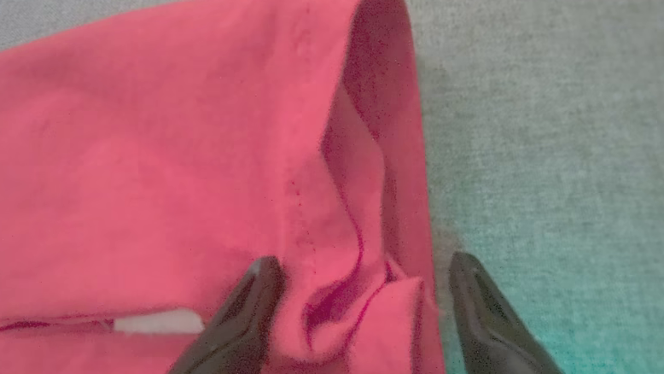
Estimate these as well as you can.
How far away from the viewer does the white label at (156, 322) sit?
Roughly 10.4 cm
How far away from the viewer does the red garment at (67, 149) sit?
Roughly 13.1 cm
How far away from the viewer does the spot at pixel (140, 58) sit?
Roughly 12.6 cm
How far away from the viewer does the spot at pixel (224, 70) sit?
Roughly 11.6 cm
